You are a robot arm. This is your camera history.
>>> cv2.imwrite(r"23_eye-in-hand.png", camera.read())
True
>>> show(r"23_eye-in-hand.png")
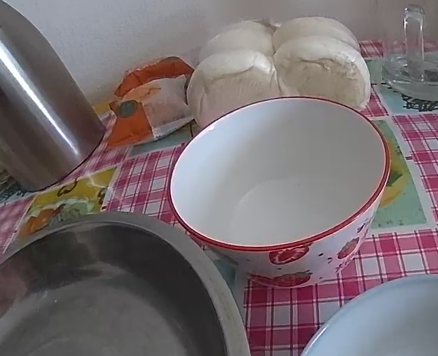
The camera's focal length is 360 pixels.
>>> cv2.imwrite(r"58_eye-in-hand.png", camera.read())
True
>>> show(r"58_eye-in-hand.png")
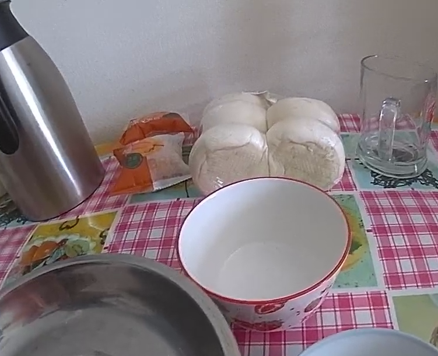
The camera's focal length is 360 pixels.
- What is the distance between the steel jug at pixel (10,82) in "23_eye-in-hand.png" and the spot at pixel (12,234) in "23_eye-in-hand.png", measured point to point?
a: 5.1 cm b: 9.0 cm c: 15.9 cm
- c
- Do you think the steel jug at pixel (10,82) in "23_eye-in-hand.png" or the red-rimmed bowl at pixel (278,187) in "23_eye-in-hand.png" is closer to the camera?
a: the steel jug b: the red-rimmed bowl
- b
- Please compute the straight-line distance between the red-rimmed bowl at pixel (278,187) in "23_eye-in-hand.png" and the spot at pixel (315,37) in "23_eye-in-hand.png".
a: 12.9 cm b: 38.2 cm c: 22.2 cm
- a
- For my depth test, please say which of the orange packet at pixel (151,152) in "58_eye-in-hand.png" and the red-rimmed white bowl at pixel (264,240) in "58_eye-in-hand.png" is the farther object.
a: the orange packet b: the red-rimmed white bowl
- a
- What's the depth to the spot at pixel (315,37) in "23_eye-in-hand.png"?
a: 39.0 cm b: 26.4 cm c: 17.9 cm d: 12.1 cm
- b
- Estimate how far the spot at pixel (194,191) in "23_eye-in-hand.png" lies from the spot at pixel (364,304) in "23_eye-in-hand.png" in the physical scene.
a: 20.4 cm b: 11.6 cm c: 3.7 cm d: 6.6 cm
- b
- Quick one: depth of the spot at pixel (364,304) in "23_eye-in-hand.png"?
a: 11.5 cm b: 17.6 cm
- a
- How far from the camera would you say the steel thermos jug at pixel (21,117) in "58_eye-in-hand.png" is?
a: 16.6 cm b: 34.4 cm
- b
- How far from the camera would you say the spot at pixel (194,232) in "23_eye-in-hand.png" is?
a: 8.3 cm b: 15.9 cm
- b
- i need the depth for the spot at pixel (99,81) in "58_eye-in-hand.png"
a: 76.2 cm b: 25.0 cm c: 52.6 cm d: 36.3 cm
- c
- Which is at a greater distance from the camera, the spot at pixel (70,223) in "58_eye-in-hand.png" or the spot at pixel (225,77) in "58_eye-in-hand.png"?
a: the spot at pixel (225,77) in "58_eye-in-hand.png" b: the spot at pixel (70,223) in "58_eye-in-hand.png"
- a
